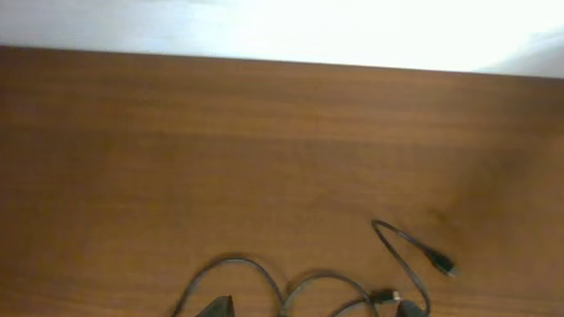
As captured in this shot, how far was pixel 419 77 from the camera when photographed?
692 millimetres

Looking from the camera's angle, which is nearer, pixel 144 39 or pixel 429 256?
pixel 429 256

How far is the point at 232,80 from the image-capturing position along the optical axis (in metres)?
0.701

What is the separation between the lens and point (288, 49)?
0.691 meters

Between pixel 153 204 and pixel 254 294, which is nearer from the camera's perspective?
pixel 254 294

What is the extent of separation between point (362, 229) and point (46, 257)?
438 millimetres

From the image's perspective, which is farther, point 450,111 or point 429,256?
point 450,111

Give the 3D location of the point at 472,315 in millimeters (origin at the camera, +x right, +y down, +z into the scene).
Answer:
(259, 213, 514)

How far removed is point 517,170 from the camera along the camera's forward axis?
1.989 ft

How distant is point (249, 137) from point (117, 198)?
0.213 metres

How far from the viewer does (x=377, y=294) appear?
53.3 centimetres

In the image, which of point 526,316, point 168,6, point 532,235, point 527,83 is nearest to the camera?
point 526,316

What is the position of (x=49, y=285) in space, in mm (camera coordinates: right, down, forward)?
(-309, 169, 559)

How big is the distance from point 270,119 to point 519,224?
1.374 ft

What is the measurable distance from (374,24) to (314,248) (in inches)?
13.88

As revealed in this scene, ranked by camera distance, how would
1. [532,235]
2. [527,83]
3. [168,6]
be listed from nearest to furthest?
[532,235] → [168,6] → [527,83]

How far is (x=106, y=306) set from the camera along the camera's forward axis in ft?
1.782

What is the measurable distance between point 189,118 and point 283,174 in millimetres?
182

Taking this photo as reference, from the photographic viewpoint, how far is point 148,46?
0.721 meters

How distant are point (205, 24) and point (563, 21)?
54.9 centimetres

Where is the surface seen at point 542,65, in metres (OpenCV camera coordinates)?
(0.451, -0.163, 0.661)

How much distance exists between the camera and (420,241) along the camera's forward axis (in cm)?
56.3

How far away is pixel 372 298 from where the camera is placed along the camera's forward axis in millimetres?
529
